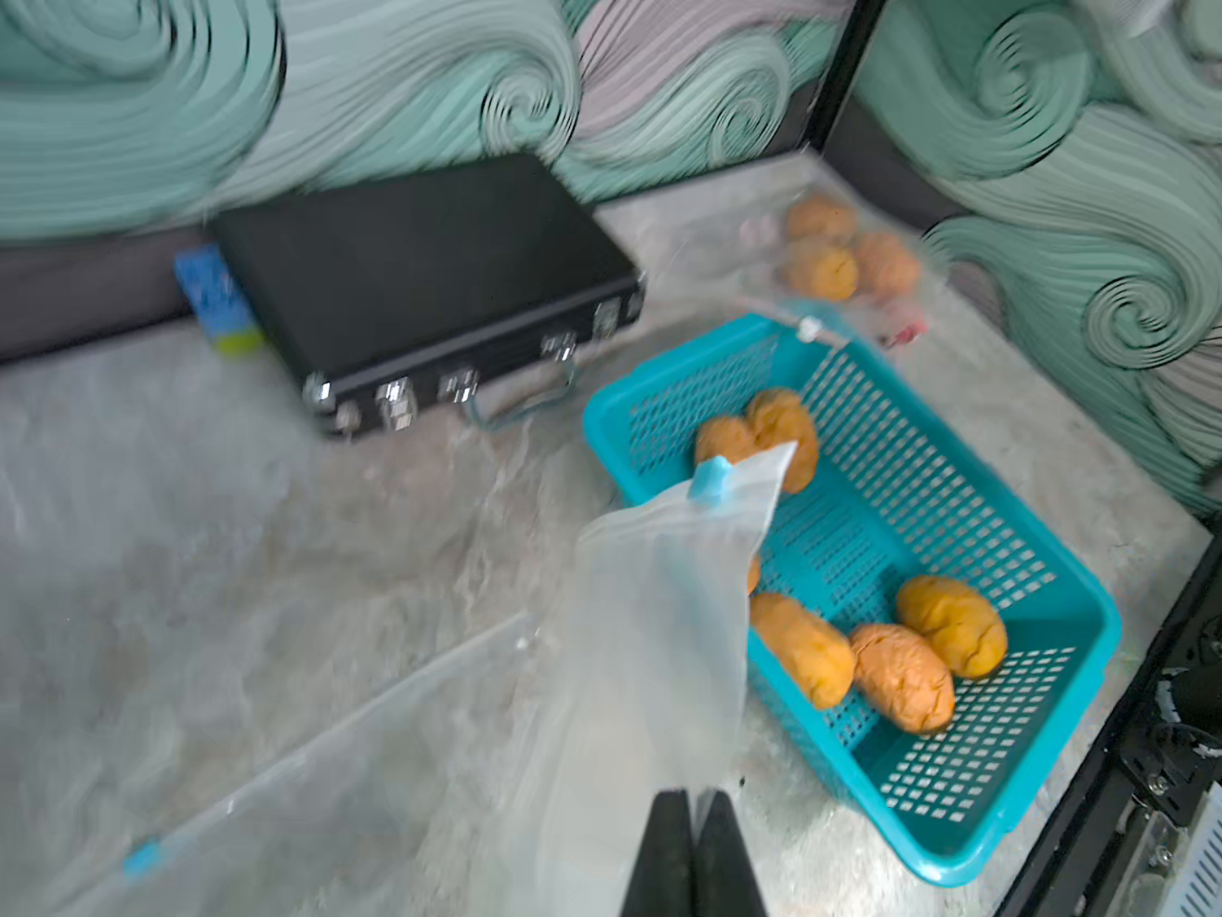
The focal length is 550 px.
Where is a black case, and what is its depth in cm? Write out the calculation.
Location: (416, 282)
Edge pixels: (269, 337), (586, 208)
Size in pixels = √((586 − 269)² + (337 − 208)²) = 342 px
Real size ≈ 29.6 cm
Depth = focal length × real size ÷ size in pixels = 550 × 29.6 ÷ 342 = 47.6 cm
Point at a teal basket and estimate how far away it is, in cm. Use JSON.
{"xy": [904, 511], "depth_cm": 49.3}
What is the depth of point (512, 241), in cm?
50.0
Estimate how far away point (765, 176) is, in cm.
77.7
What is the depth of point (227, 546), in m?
0.384
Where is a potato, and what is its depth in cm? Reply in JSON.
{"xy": [812, 649], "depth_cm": 38.2}
